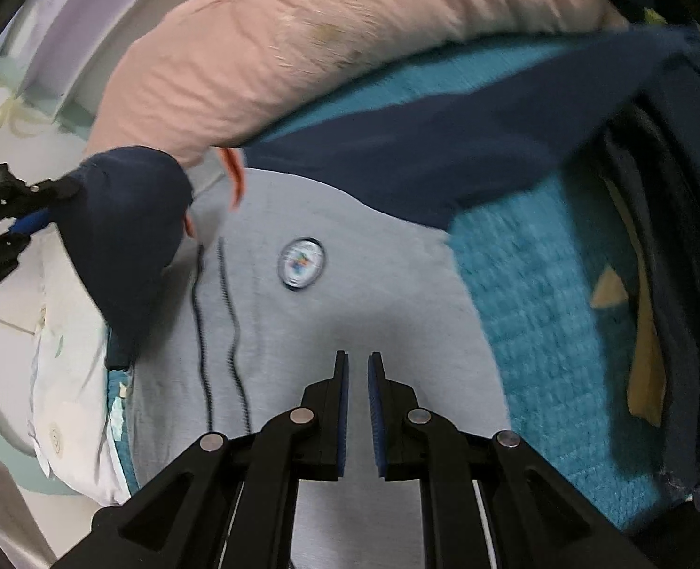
How far is pixel x=249, y=354 from where the picture was taken?
245 mm
how far between pixel x=268, y=50 and pixel x=476, y=232
291 mm
What's the depth to pixel x=476, y=232?
198 mm
What's the camera's distance to pixel x=227, y=172?
342 mm
Need depth of pixel x=268, y=50 from the camera.
235 mm
How far is pixel x=461, y=186 from me, looking through this camera?
199 mm
Estimate how far from the lens pixel x=414, y=303 is.
197 mm
Quick one: depth of pixel x=321, y=289?
233 mm
